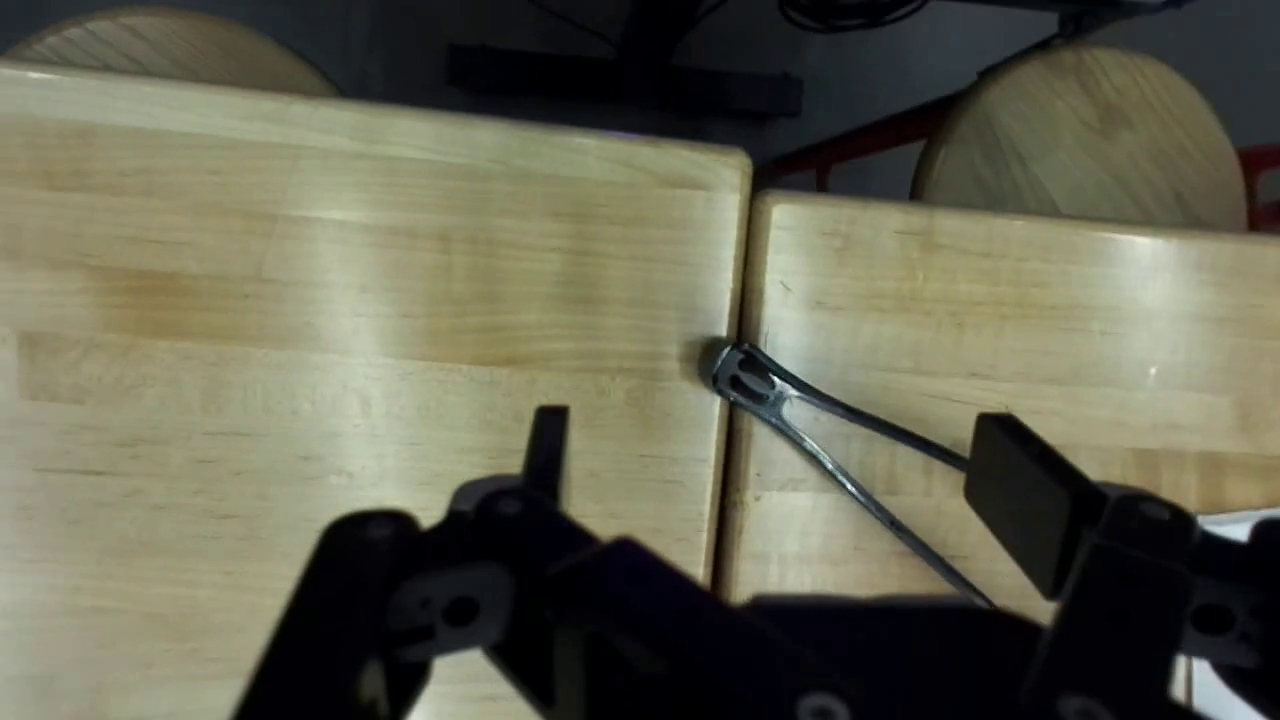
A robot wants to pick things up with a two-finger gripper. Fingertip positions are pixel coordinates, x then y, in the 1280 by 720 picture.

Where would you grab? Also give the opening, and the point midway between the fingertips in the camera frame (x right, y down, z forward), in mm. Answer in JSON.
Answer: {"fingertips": [[822, 507], [907, 398]], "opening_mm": 58, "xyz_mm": [95, 39, 310]}

